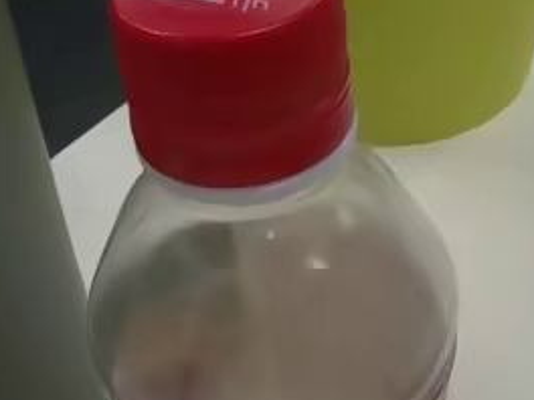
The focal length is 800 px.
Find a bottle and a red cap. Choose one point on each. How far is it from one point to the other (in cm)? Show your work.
Bottle: pixel (276, 320), depth ≈ 11.9 cm
Red cap: pixel (215, 55), depth ≈ 9.5 cm
Offset across the image ≈ 3.4 cm
Depth offset = 11.9 - 9.5 = 2.4 cm
Straight-line distance = sqrt(offset across the image^2 + depth offset^2) = sqrt(3.4^2 + 2.4^2) = 4.2 cm
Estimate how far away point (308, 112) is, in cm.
10.3
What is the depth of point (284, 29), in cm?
9.5
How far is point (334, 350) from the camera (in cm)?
12.2
